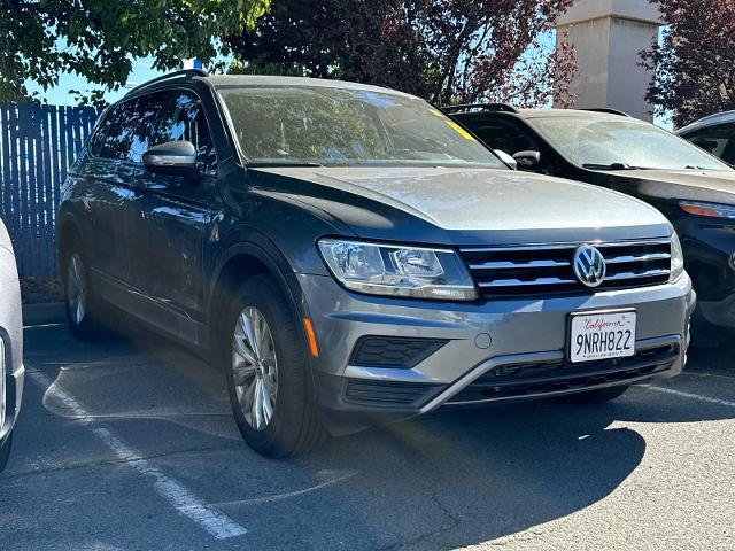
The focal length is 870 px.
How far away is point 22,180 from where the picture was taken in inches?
346

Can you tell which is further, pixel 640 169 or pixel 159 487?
pixel 640 169

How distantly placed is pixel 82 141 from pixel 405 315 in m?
6.69

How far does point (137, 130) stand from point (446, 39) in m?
5.43

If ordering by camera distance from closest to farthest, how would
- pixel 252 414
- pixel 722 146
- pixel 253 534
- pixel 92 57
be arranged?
1. pixel 253 534
2. pixel 252 414
3. pixel 722 146
4. pixel 92 57

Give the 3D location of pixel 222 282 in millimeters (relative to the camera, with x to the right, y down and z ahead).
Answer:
(-693, 36, 4137)

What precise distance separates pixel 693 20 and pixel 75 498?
41.4ft

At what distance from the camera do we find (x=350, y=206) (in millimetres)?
3637

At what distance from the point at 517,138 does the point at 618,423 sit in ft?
9.17

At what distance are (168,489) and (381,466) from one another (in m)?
0.93

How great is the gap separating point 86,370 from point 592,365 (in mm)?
3495

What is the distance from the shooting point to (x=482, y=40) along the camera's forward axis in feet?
34.2

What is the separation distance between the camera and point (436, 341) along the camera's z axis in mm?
3318

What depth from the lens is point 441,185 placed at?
4.02 meters

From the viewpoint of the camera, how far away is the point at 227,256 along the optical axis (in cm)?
404

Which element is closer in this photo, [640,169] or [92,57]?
[640,169]

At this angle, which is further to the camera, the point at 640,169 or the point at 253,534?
the point at 640,169

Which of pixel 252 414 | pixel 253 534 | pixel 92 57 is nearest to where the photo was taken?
pixel 253 534

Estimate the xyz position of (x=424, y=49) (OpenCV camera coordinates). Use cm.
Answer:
(67, -268, 1027)

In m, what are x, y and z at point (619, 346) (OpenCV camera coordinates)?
(1.04, 0.29, 3.59)

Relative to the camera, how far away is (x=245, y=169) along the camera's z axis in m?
4.20

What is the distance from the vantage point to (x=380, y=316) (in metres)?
3.32

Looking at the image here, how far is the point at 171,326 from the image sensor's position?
469cm
